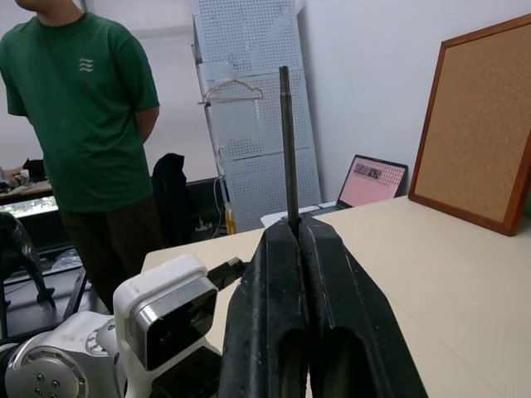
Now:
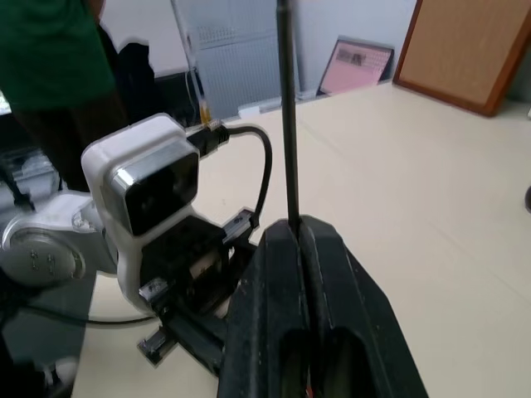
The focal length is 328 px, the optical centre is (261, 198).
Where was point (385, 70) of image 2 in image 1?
[400, 185]
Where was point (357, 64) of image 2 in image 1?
[373, 177]
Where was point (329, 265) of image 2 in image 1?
on the gripper
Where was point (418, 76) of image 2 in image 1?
[432, 193]
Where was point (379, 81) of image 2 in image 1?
[395, 195]
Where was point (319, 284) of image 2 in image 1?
on the gripper
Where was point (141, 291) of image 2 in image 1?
out of view
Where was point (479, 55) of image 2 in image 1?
[489, 176]
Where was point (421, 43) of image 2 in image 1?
[432, 163]
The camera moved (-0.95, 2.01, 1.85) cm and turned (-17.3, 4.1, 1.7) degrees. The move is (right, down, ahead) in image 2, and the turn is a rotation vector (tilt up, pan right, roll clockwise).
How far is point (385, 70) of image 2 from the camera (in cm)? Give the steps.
Match in image 1: (400, 185)
Lens distortion: small
Without the rotation = (400, 185) rotated by (17.3, -4.1, -1.7) degrees = (379, 79)
Disparity in y = 79 - 70 = 9 px, too small to triangulate
Depth by eye ≈ 89.3 cm
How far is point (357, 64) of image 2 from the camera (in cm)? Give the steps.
Match in image 1: (373, 177)
Lens distortion: small
Without the rotation = (373, 177) rotated by (17.3, -4.1, -1.7) degrees = (352, 71)
Disparity in y = 71 - 64 = 7 px, too small to triangulate
Depth by eye ≈ 98.5 cm
